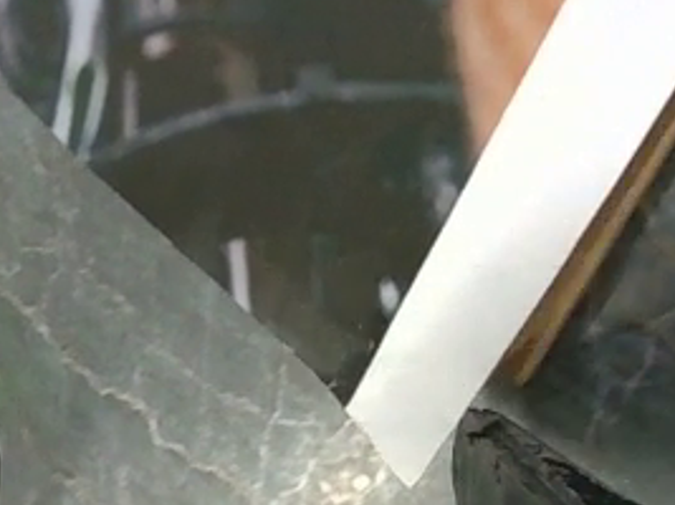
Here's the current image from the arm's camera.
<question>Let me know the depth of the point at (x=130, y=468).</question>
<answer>22.1 cm</answer>
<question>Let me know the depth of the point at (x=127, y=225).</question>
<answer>19.9 cm</answer>
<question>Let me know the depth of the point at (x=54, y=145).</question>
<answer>20.6 cm</answer>
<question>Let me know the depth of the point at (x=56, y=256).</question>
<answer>21.6 cm</answer>
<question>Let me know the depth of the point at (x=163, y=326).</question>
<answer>20.1 cm</answer>
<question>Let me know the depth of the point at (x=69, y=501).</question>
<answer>24.1 cm</answer>
